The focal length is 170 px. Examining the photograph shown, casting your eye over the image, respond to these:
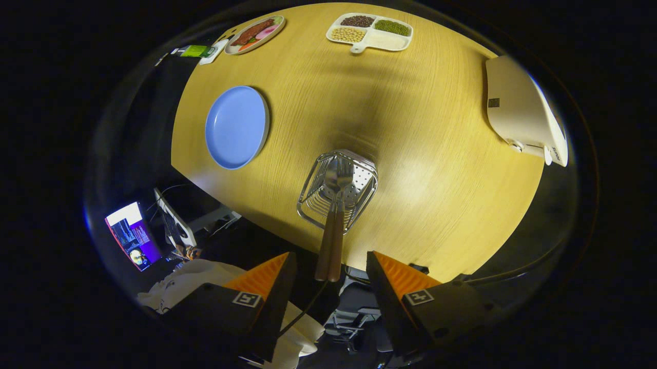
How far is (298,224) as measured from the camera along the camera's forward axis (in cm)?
35.6

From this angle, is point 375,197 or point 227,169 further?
point 227,169

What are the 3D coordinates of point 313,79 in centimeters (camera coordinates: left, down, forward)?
(3.3, -22.9, 23.4)

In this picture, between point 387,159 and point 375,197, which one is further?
point 375,197

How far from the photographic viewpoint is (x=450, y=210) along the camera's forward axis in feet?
0.807

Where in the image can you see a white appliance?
(518, 110)

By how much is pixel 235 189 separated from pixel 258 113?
22.3cm

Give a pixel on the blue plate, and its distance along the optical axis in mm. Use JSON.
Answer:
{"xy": [236, 126], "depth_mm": 304}

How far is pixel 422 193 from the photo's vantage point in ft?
0.829

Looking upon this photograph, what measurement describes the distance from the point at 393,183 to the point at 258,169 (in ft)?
0.883

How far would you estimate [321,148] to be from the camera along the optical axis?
0.276 meters

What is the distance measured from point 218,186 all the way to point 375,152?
16.60 inches

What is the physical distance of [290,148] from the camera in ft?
0.962

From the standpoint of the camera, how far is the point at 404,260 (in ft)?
1.020

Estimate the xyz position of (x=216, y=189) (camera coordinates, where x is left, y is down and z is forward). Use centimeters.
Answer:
(34.1, -0.5, 40.9)

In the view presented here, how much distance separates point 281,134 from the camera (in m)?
0.288

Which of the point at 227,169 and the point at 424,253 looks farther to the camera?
the point at 227,169

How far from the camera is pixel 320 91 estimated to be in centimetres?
24.1

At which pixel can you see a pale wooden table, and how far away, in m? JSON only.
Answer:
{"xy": [410, 128], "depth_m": 0.224}

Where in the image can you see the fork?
(336,239)

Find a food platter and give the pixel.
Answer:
(255, 34)

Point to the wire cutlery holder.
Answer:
(313, 197)

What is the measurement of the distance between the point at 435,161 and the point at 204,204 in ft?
4.943
